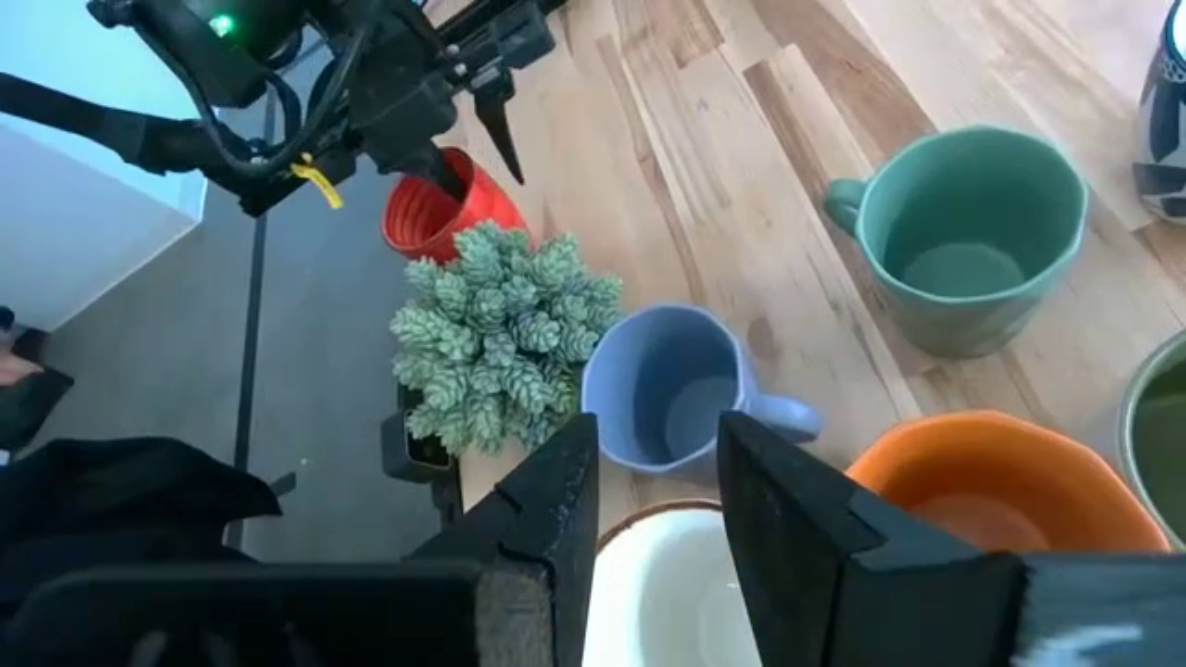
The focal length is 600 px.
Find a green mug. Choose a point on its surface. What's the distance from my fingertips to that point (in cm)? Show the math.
Where the fingertips would meet: at (663, 436), depth ≈ 10.9 cm
Green mug: at (966, 215), depth ≈ 32.2 cm
Ahead = object depth - fingertip depth = 32.2 - 10.9 = 21.3 cm
Right of the fingertips ≈ 18.4 cm
Down from the fingertips ≈ -8.2 cm
Distance = √(ahead² + right² + down²) = √(21.3² + 18.4² + (-8.2)²) = 29.3 cm
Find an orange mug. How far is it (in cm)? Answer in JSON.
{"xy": [994, 478], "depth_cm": 23.0}
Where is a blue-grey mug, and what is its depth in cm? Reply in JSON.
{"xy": [669, 371], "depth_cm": 37.1}
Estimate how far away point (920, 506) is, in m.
0.264
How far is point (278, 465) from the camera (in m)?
1.867
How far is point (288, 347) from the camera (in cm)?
207.6
